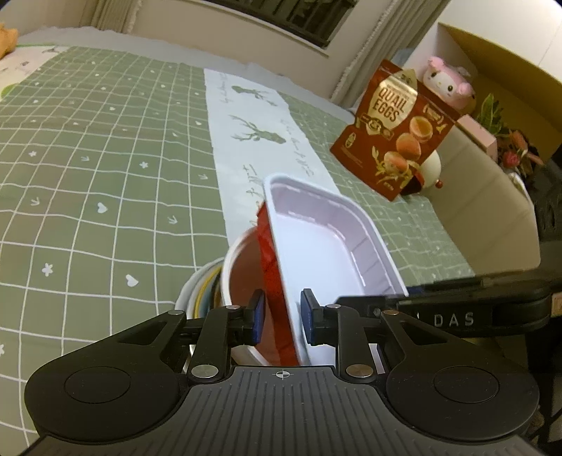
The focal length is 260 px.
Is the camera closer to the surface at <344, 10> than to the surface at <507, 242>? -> Nope
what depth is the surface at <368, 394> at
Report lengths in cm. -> 5.0 centimeters
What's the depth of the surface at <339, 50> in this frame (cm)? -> 184.7 centimeters
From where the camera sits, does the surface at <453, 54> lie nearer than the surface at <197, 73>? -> Nope
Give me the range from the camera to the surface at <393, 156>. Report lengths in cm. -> 70.3 centimeters
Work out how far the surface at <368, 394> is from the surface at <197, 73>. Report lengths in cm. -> 95.1 centimeters
